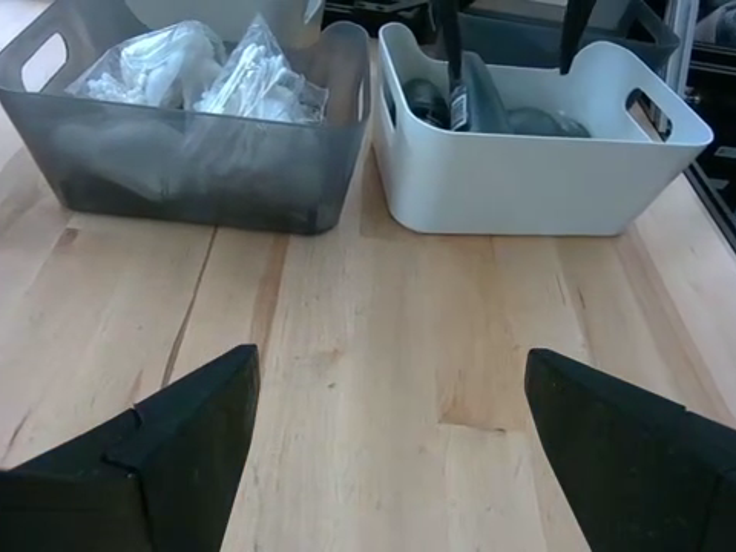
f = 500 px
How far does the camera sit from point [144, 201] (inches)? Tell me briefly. 11.3 inches or so.
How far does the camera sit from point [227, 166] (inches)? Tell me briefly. 10.6 inches or so.
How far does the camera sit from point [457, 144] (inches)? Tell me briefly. 10.5 inches or so.
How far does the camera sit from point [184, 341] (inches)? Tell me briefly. 9.8 inches or so.
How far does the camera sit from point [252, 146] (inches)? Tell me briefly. 10.2 inches or so.
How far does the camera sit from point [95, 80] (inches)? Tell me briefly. 11.2 inches or so.
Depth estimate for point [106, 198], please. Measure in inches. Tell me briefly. 11.2 inches, roughly.
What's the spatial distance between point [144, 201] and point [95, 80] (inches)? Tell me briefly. Around 3.0 inches.
